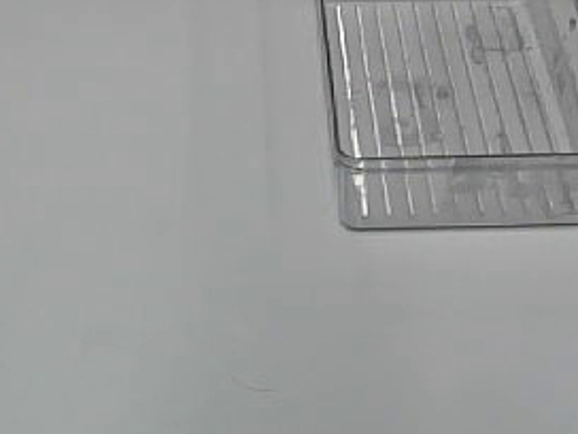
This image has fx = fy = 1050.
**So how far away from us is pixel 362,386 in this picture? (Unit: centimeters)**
Roughly 42.4 cm from the viewpoint.

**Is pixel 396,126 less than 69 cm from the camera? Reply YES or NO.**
YES

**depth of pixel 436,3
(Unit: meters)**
I'd estimate 0.601 m.

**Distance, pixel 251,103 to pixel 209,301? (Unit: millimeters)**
Approximately 130 mm.

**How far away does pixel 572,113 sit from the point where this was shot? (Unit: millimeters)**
Approximately 527 mm.

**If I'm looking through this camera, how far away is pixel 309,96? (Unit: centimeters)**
About 54.3 cm.

